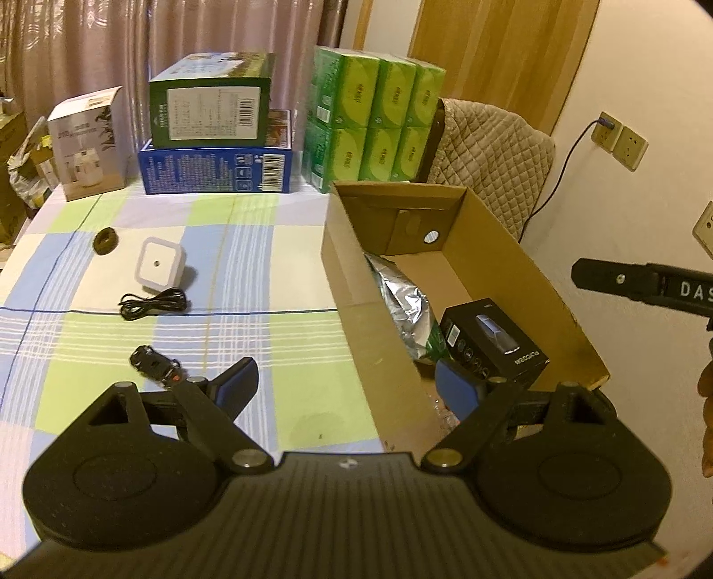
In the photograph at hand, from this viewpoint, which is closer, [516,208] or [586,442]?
[586,442]

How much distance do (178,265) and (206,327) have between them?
8.2cm

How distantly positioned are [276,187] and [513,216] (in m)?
0.669

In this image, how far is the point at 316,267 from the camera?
458mm

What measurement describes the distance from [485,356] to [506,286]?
11.4 cm

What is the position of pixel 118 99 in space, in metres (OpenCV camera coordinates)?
(-0.405, -0.321, 0.416)

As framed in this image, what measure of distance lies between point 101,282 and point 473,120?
780 mm

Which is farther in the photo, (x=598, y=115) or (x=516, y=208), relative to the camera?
(x=516, y=208)

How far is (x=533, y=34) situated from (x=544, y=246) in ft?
1.943

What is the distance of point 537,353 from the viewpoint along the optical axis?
12.79 inches

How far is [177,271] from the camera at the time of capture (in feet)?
1.193

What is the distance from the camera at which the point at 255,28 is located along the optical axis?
3.381 feet

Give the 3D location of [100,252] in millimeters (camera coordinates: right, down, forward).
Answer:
(-362, -42, 389)

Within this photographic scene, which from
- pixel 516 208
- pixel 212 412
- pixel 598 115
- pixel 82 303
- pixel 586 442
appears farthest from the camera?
pixel 516 208

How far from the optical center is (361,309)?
318 mm

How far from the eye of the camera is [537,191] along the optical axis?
81.1cm

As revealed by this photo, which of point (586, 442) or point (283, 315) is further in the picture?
point (283, 315)

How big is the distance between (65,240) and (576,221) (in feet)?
3.664

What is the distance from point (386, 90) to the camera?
49.0 centimetres

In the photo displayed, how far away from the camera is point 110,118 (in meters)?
0.397

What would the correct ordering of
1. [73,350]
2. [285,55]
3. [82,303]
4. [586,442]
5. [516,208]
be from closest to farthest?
[586,442] → [73,350] → [82,303] → [516,208] → [285,55]

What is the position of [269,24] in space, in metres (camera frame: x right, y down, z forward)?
(-0.314, -1.039, 1.020)

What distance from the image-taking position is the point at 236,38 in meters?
1.061
